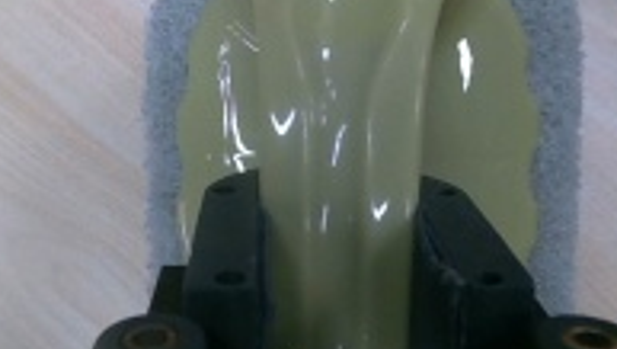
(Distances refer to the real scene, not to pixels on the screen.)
Question: How far is point x=68, y=180 from point x=314, y=1?
Answer: ~0.104m

Question: As seen in the photo, which lies farther from the camera: point x=522, y=91 or point x=68, y=180?
Answer: point x=68, y=180

Question: Quick one: depth of point x=314, y=1?
Answer: ~0.098m

